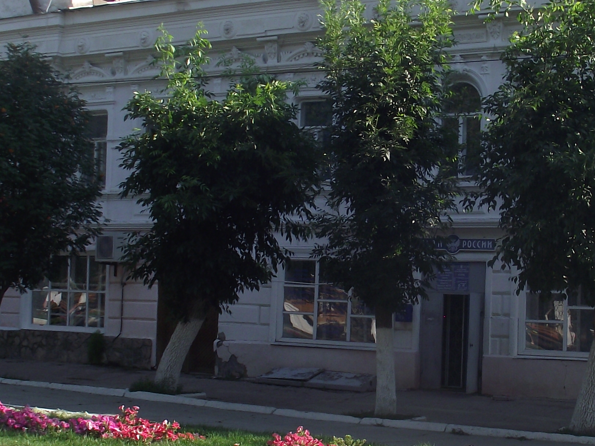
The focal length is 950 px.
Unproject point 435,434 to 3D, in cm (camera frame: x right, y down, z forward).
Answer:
(198, 304, 1344)

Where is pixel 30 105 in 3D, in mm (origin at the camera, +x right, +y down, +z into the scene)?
(-5326, -2335, 19859)

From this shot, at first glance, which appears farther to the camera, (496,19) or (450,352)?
(450,352)

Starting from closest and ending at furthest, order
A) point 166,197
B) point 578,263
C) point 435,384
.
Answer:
1. point 578,263
2. point 166,197
3. point 435,384

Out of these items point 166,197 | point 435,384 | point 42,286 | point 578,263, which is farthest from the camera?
point 42,286

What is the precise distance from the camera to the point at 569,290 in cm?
1302

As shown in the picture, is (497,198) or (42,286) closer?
(497,198)

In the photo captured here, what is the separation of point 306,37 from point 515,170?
9002 millimetres

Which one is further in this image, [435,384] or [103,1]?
[103,1]

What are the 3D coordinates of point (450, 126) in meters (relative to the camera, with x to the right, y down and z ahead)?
(2.44, -1.52, 15.04)

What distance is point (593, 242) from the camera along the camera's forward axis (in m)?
12.3

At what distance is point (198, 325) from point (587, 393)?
7.43 metres

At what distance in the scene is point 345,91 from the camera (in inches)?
588

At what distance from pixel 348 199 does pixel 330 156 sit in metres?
0.76

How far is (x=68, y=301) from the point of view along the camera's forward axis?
24099 mm

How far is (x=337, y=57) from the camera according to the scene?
14.8m

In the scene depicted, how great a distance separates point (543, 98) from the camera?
12.6 metres

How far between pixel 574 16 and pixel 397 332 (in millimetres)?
8584

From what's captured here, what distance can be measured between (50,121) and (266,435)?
11.1m

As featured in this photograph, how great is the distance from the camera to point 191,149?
16045 mm

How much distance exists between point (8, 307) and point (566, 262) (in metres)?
16.5

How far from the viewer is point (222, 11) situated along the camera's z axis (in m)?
22.1

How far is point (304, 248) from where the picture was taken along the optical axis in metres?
20.6
